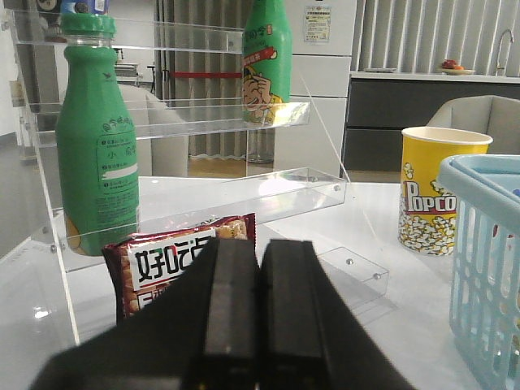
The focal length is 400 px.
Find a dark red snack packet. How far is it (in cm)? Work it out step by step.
Location: (145, 263)
Opposite edges: (113, 283), (240, 216)
Size in the image = √((240 − 113)² + (283 − 216)²) = 144 px
Real size ≈ 12.8 cm
Distance from the camera = focal length × real size / size in the image = 400 × 12.8 / 144 = 35.6 cm
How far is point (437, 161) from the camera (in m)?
0.555
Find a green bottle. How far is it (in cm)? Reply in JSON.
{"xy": [96, 141], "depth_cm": 33.1}
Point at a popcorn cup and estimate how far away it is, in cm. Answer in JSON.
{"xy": [426, 206], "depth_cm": 58.1}
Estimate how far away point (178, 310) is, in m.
0.079
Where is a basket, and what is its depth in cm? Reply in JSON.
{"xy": [484, 180], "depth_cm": 32.4}
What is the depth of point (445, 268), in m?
0.567
